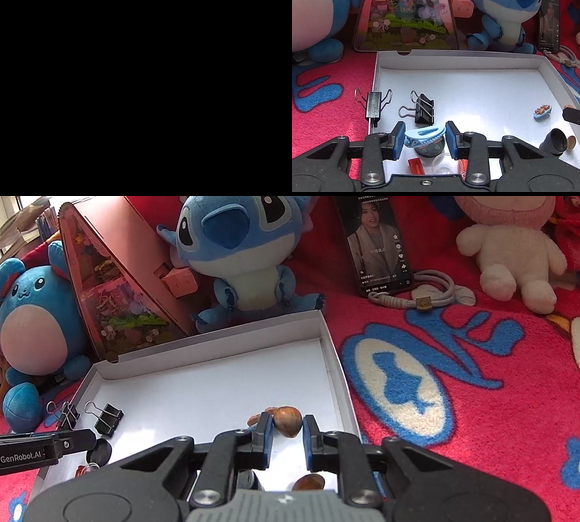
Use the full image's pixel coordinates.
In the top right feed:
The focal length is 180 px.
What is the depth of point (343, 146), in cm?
8.3
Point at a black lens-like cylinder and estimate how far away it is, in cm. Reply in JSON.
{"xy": [553, 142], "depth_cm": 17.1}
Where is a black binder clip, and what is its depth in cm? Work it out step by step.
Pixel: (424, 108)
Opposite edges: (414, 120), (425, 95)
Apparent size = √((425 − 414)² + (120 − 95)²) = 27 px
True size ≈ 3.2 cm
Depth = focal length × true size / apparent size = 180 × 3.2 / 27 = 21.3 cm
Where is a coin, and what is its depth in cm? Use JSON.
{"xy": [571, 142], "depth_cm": 18.4}
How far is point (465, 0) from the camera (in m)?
0.282
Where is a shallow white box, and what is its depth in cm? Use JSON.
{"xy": [548, 65], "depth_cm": 27.9}
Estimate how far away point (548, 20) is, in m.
0.352
